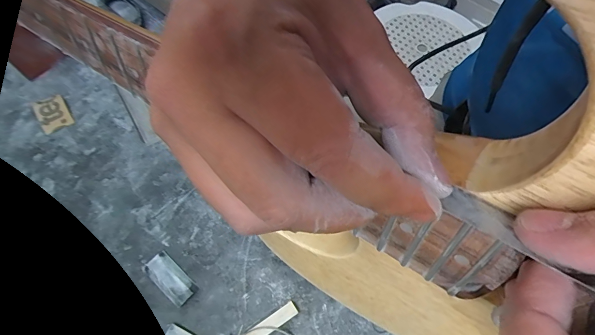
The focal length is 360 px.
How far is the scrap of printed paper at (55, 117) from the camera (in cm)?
35.5
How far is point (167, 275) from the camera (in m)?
0.28
